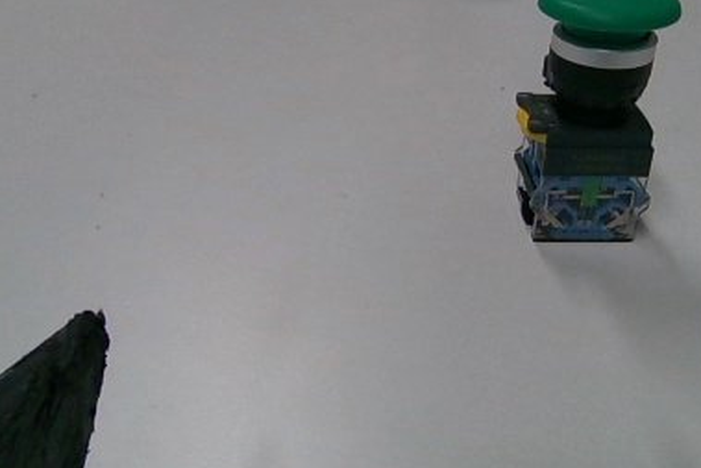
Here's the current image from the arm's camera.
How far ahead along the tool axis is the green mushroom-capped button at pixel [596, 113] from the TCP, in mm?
123

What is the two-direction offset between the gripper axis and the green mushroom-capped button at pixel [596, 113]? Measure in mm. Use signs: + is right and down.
68, 26

